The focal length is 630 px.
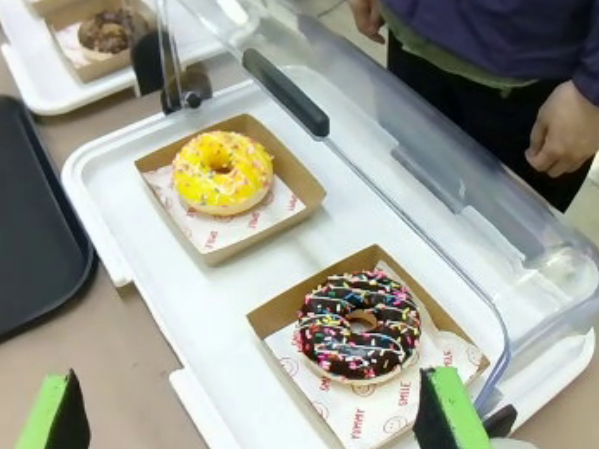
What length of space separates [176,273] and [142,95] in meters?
0.27

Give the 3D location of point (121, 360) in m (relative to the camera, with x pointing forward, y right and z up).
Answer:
(0.487, -0.144, -0.111)

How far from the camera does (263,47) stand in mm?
449

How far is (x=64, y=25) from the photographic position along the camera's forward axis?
2.642ft

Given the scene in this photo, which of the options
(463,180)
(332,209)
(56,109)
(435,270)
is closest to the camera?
(463,180)

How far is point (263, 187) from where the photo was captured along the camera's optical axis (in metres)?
0.57

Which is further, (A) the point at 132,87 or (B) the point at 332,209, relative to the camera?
(A) the point at 132,87

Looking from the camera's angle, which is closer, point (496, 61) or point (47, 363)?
point (47, 363)

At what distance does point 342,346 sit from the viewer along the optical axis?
45.2 centimetres

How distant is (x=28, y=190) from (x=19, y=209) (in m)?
0.03

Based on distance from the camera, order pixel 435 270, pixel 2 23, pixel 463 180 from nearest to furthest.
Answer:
pixel 463 180 < pixel 435 270 < pixel 2 23

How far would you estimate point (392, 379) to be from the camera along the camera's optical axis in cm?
46.4

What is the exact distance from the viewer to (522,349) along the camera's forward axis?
0.33 m

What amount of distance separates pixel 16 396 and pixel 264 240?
255 mm

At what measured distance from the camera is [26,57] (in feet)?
2.47

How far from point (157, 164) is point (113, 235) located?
3.53 inches

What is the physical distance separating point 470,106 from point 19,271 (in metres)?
0.56

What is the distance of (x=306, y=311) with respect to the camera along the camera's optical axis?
1.554 ft

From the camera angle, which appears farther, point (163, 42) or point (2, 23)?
point (2, 23)

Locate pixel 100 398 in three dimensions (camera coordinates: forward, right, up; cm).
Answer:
(46.4, -15.5, -13.8)

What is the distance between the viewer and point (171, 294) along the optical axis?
0.52m

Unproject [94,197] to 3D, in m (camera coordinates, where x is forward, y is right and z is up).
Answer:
(0.587, -0.200, 0.025)

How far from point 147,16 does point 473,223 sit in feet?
1.46
